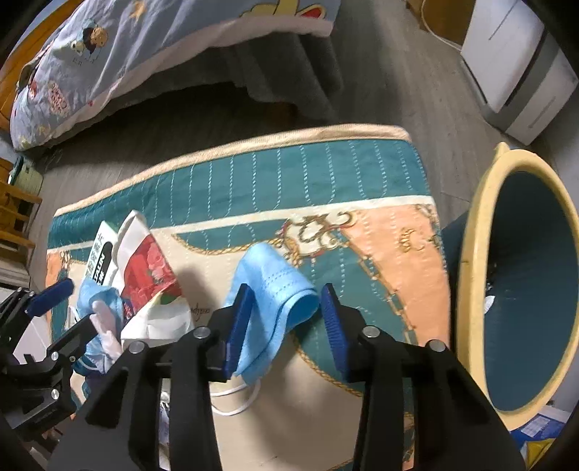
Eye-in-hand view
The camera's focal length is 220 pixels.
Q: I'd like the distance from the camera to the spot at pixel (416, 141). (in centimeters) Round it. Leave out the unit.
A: 40
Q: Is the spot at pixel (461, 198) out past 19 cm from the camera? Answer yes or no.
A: yes
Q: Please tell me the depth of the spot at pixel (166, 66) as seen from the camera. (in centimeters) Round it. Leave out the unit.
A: 23
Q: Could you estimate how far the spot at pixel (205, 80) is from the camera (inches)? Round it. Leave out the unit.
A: 12
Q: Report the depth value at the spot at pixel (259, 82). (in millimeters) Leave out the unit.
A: 281
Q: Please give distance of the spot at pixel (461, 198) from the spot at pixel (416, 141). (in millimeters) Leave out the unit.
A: 159
